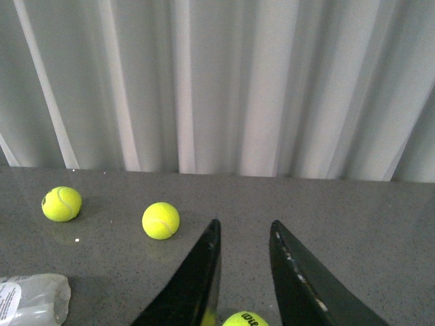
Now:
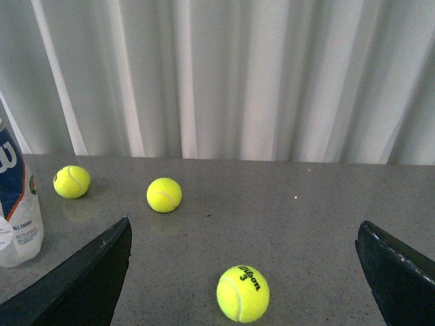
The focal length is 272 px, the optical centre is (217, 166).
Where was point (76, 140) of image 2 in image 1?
[67, 153]
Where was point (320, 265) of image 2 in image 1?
hidden
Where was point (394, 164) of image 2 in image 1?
[398, 181]
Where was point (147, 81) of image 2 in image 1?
[142, 93]
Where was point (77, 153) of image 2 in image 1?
[67, 166]
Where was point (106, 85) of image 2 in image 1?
[98, 96]
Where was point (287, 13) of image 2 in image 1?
[295, 26]
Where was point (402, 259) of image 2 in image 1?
on the gripper
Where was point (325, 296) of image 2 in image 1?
out of view
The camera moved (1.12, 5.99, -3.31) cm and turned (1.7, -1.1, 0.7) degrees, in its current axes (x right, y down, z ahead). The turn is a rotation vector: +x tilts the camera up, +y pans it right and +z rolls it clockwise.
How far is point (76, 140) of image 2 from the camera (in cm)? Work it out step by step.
Match in image 1: (67, 153)
Lens distortion: small
Corrected for the turn = (67, 153) rotated by (-1.7, 1.1, -0.7) degrees = (74, 163)
Disparity in y = 163 - 140 = 23 px
Pixels from centre = 163 - 166 = -3 px
Depth = (focal length * move down - pixels from centre * move ahead) / disparity = (272 * 5.99 - (-3) * (-3.31)) / 23 = (1629.28 - 9.93) / 23 = 1619.35 / 23 = 70.4 cm
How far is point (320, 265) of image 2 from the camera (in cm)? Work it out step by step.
Match in image 1: hidden, so can't triangulate
Estimated depth ~ 43.4 cm
